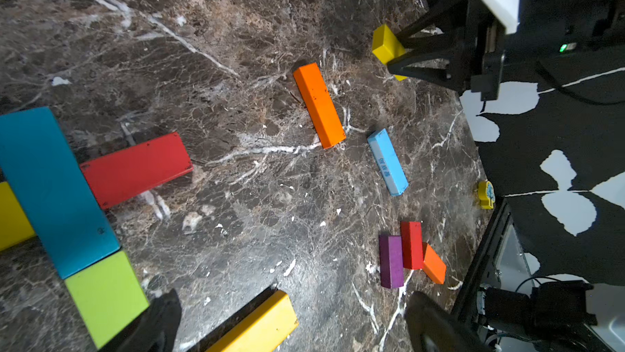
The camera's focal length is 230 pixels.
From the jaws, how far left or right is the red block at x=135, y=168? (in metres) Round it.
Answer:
left by 0.10
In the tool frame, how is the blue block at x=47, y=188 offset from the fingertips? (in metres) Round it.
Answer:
left by 0.14, up by 0.02 and forward by 0.05
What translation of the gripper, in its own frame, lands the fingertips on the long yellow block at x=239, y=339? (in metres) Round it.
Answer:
left by 0.04, down by 0.10 and forward by 0.04
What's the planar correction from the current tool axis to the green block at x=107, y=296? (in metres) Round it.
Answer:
left by 0.11 and down by 0.04
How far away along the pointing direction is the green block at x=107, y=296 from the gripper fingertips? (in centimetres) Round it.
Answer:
3
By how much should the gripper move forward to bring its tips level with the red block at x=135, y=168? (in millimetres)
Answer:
77
